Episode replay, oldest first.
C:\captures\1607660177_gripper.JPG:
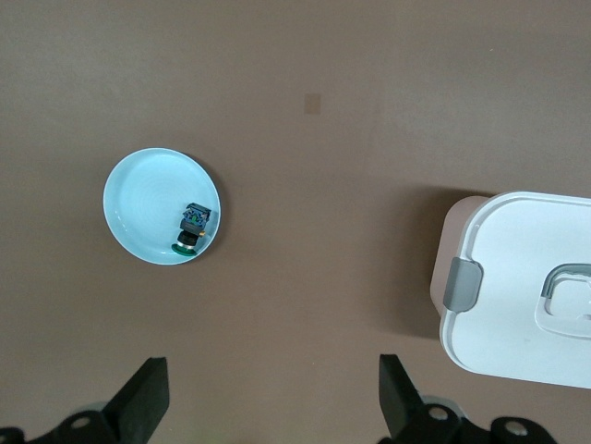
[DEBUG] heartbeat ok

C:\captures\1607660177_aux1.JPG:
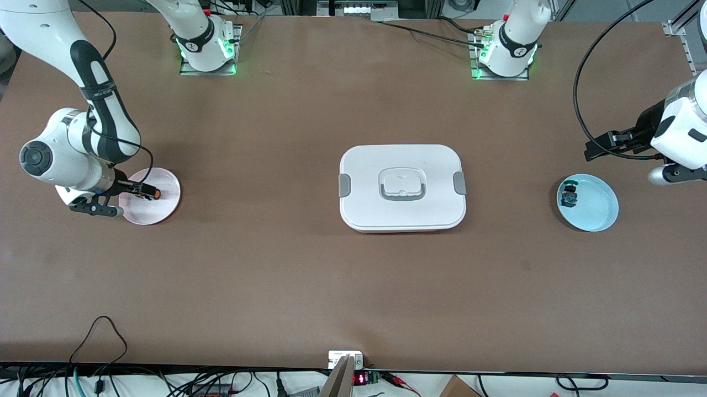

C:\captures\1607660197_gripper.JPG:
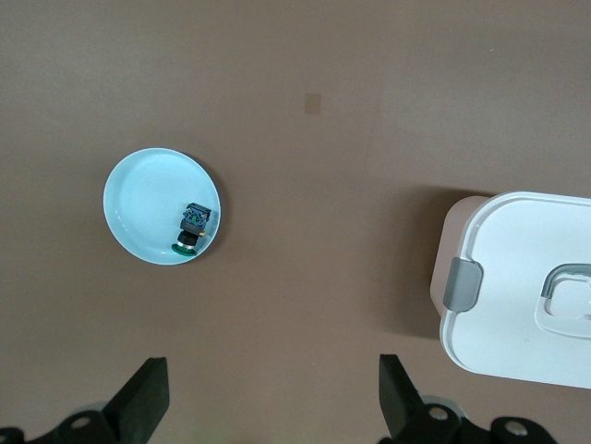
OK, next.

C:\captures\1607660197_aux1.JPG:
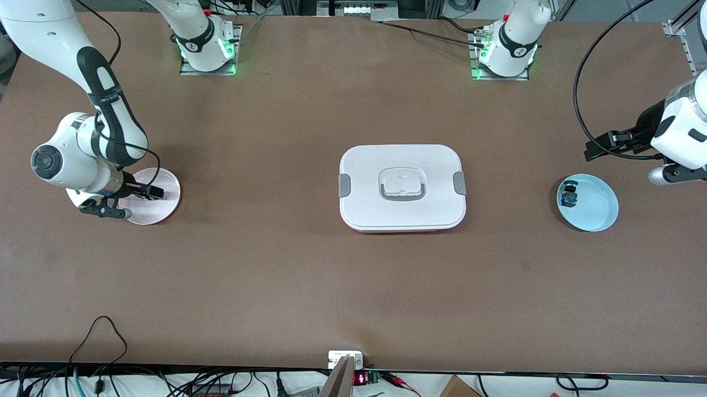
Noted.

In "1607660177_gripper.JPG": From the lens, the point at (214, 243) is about 22.8 in away.
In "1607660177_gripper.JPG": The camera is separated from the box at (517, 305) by 16.8 in.
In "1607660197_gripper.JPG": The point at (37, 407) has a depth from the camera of 26.3 in.
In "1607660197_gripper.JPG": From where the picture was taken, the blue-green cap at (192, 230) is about 21.3 in away.
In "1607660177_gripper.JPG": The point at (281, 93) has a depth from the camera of 20.6 in.
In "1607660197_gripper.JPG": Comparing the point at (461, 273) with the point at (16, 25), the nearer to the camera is the point at (461, 273).
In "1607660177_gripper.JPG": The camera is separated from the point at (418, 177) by 21.5 in.
